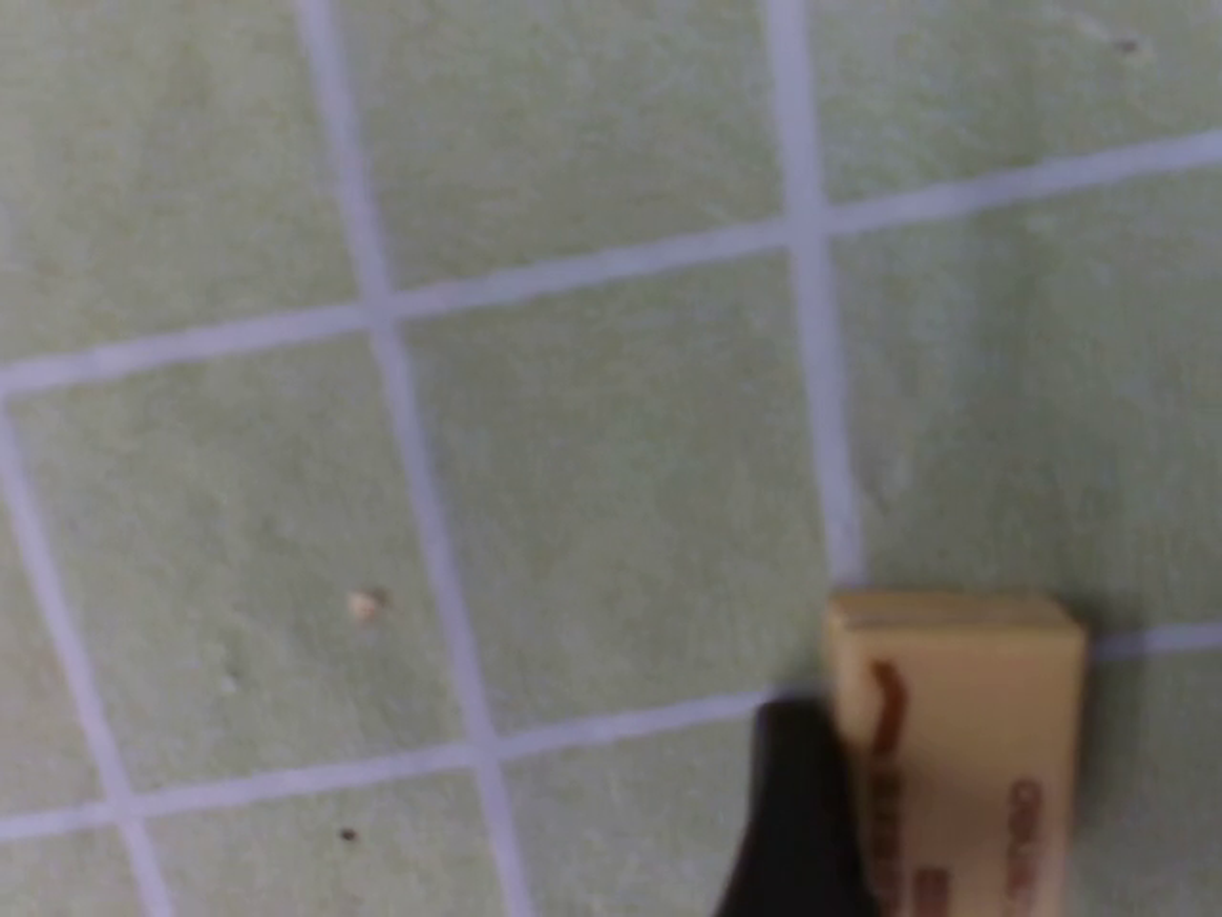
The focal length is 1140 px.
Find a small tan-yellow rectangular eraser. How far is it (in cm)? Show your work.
Location: (957, 688)
Edges: (848, 754), (1075, 754)
Size in the image = 1075 - 848 = 227 px
True size: about 2.0 cm
Depth = focal length * true size / size in the image = 1140 * 2.0 / 227 = 10.0 cm
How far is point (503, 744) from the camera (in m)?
0.12
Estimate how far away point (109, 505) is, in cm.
10.9
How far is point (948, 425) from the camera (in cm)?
10.6
